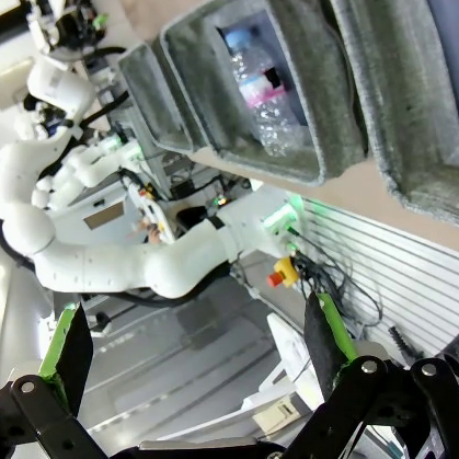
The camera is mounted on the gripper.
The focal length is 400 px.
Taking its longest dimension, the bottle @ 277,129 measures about 17.5 centimetres.
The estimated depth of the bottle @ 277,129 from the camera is 48.5 centimetres.
